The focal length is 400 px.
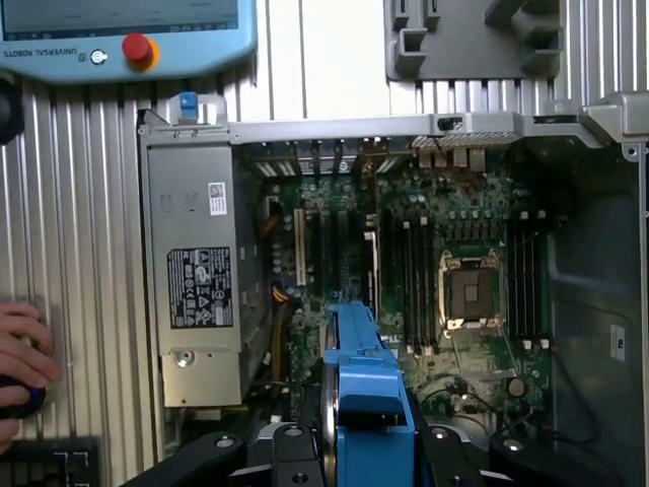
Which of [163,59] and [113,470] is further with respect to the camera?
[113,470]

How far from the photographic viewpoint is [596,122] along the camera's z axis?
1.032 ft

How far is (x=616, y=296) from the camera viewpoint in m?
0.35

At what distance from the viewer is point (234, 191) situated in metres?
0.32

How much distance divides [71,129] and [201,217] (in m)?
0.29

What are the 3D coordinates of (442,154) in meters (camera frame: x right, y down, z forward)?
(0.133, -0.105, 0.445)

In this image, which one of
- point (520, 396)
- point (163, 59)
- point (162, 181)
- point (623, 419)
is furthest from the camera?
point (520, 396)

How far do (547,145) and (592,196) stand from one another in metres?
0.07

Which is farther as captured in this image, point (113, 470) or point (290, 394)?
point (113, 470)

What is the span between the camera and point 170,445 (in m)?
0.34

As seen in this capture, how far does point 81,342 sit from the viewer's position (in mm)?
492

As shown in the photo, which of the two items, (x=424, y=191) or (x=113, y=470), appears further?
(x=113, y=470)

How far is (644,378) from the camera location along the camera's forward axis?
0.32 m

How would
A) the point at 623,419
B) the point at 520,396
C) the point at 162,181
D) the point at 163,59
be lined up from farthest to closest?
the point at 520,396 → the point at 163,59 → the point at 623,419 → the point at 162,181

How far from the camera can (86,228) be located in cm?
48.9

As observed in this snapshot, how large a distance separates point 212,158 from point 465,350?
1.163ft

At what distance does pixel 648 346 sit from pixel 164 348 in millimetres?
390

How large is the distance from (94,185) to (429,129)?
0.40 metres

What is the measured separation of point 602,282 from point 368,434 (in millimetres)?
371

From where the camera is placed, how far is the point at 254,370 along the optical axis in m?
0.38

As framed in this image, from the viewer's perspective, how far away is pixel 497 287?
1.532 ft

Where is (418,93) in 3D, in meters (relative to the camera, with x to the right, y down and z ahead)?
(0.114, -0.186, 0.478)

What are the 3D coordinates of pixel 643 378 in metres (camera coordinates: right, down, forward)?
(0.260, 0.106, 0.321)
